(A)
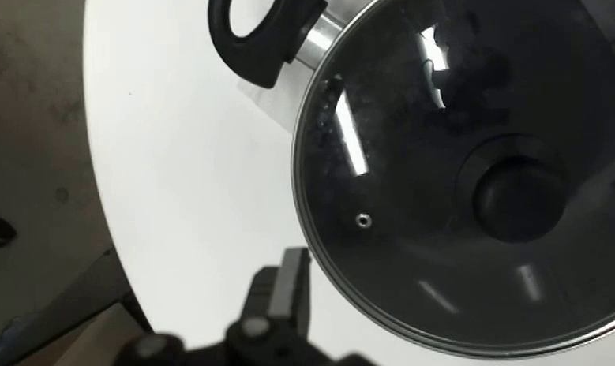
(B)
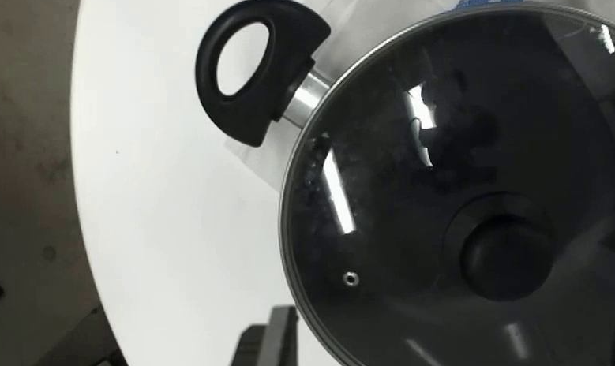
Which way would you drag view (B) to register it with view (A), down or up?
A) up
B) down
A)
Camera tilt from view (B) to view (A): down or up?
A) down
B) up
A)
